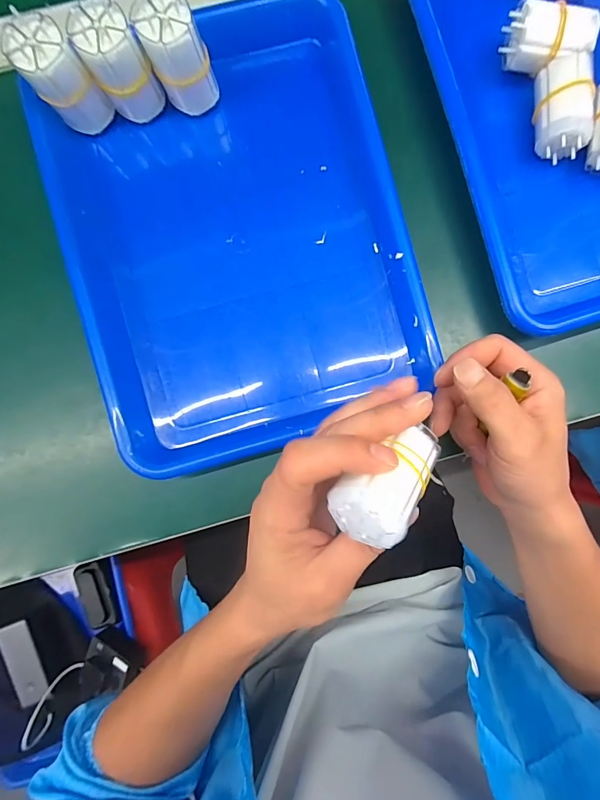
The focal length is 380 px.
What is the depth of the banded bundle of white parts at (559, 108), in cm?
29.8
